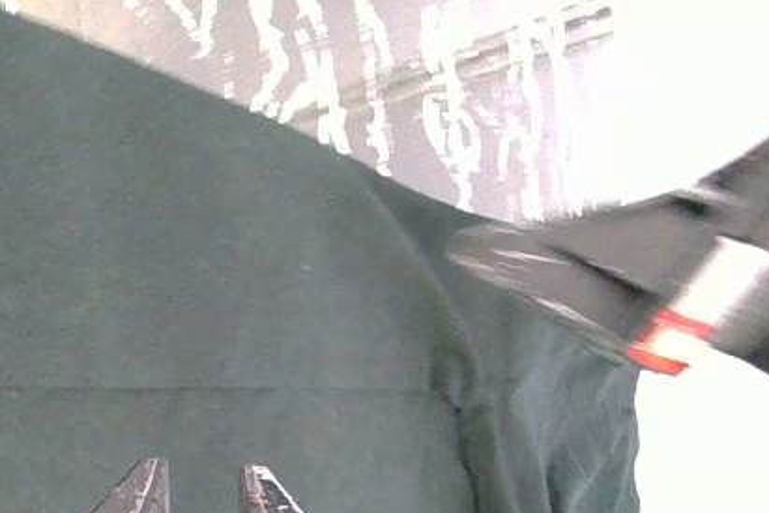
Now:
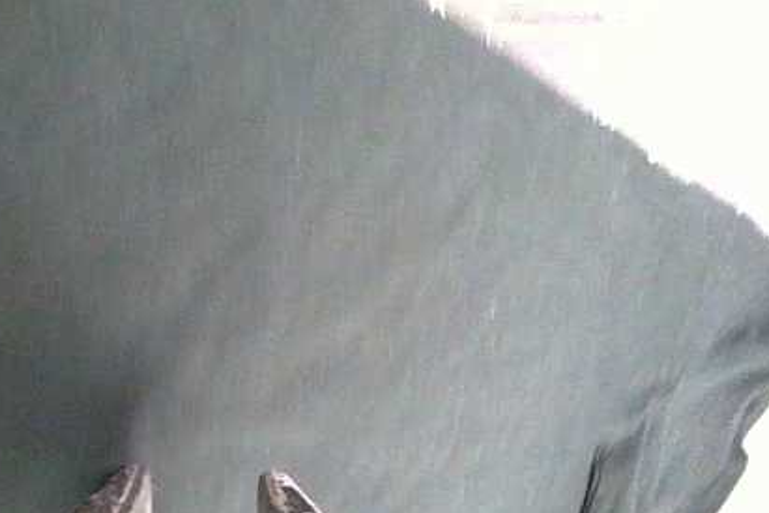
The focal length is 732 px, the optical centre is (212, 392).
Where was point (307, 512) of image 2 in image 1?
on the gripper
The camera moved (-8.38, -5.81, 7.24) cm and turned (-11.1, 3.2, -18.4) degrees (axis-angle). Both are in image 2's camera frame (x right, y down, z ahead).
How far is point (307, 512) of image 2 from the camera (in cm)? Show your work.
Match in image 1: it moves with the camera, so can't triangulate
Depth ≈ 11.8 cm
